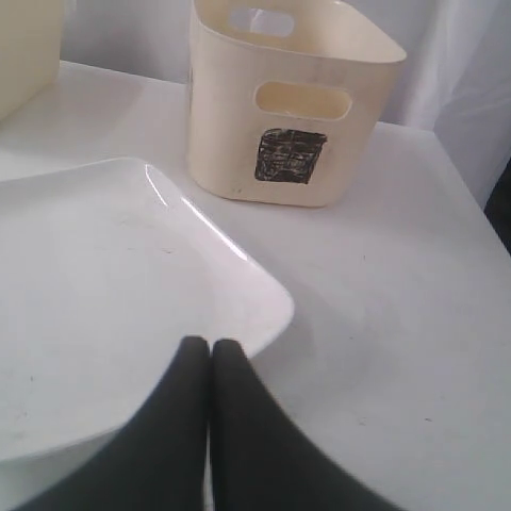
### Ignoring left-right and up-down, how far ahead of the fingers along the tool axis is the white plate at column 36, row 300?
21.8 centimeters

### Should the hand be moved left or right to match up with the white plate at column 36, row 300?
left

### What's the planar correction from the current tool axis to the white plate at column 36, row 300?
left: 11.6 centimeters, then down: 9.7 centimeters

